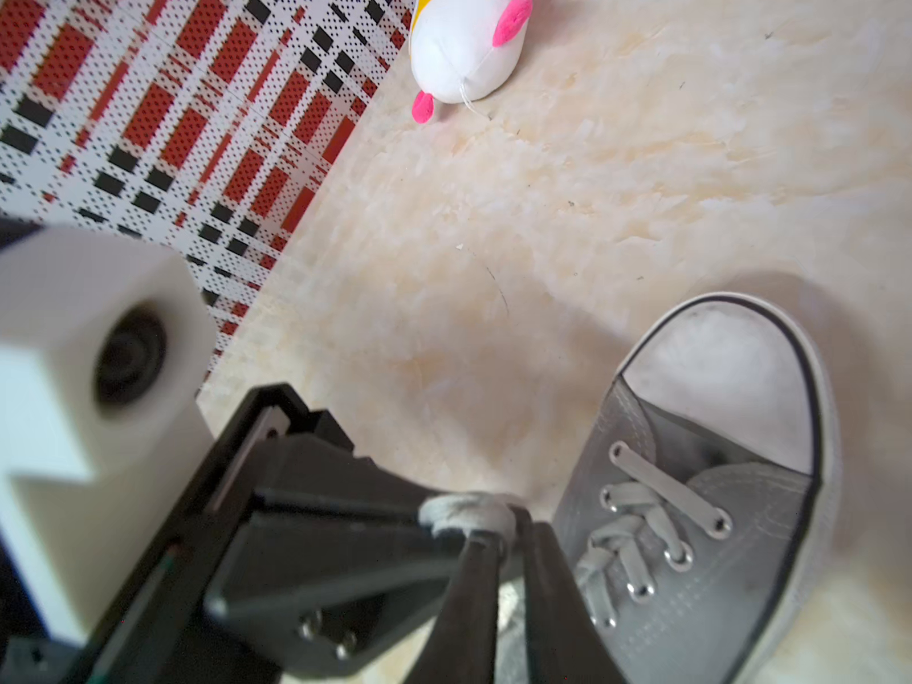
Please give the three-axis offset from the jaws to the plush @ (467,39). [m] Answer: left by 0.034, up by 0.149, forward by 0.305
Hey, is the hand aimed at the shoe @ (699,509) to within about 0.04 meters? Answer: no
Teleop check — nudging the hand 0.015 meters forward, would it still be short of the shoe @ (699,509)? Answer: yes
